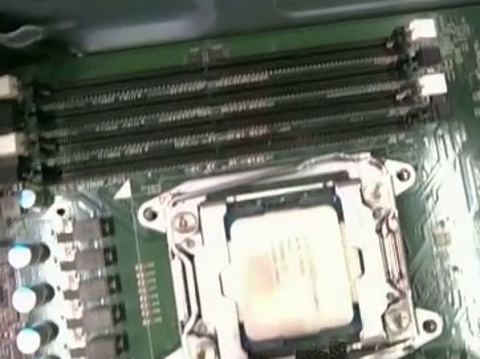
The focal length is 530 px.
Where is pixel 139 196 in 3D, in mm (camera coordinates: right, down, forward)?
(-36, 6, 197)

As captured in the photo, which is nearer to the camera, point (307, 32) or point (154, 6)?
point (154, 6)

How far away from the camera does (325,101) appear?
7.66 inches

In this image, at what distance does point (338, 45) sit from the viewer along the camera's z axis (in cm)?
19.6

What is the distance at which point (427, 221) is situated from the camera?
19.2 centimetres

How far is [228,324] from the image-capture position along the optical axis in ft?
0.607

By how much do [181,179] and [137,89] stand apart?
0.122 feet

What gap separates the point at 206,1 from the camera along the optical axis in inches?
6.99

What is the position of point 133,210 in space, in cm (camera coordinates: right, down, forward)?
(-3.8, 1.1, 19.7)

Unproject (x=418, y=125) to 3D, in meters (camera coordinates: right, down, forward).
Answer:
(0.067, -0.021, 0.193)

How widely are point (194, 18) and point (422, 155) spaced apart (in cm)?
9.8

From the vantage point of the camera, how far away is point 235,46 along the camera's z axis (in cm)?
20.0

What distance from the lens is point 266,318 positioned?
0.603 ft

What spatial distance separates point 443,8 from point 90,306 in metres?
0.175

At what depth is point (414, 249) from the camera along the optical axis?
19.1cm

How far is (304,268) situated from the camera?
0.604 feet

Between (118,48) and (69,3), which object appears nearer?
(69,3)

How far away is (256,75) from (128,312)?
98 millimetres

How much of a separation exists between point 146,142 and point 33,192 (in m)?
0.042

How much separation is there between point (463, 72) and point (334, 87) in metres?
0.052

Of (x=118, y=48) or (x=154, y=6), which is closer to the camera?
(x=154, y=6)
